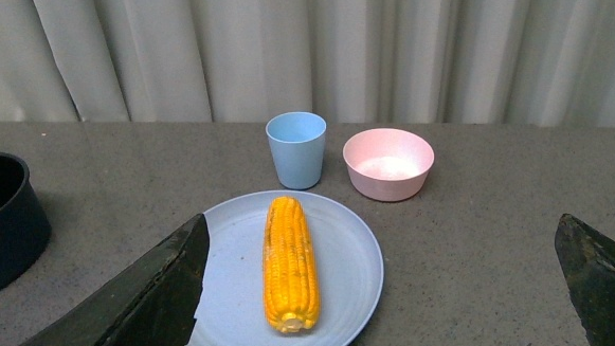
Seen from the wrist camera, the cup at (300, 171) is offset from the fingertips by 6.0 centimetres left.
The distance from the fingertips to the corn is 29.7 centimetres.
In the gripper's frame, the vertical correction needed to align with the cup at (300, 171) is 24.8 centimetres down.
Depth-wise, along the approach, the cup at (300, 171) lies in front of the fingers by 36.6 centimetres.
